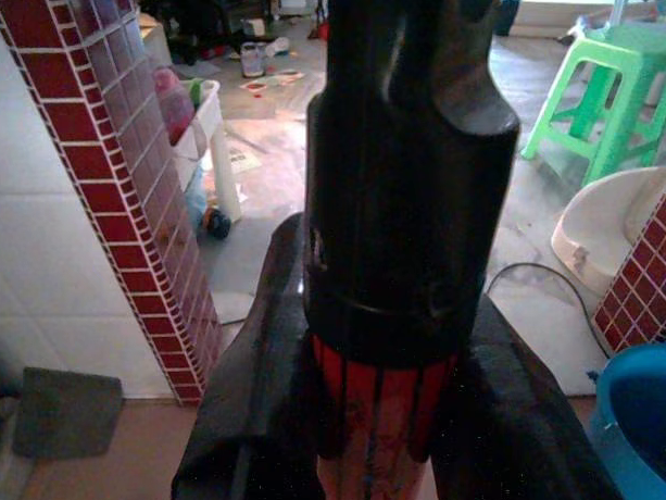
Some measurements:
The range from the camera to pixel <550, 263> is 1.175 m.
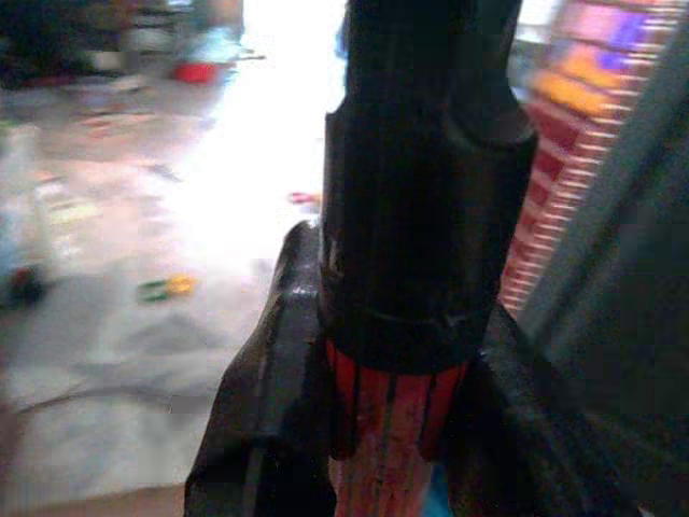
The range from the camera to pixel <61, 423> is 0.875 m.
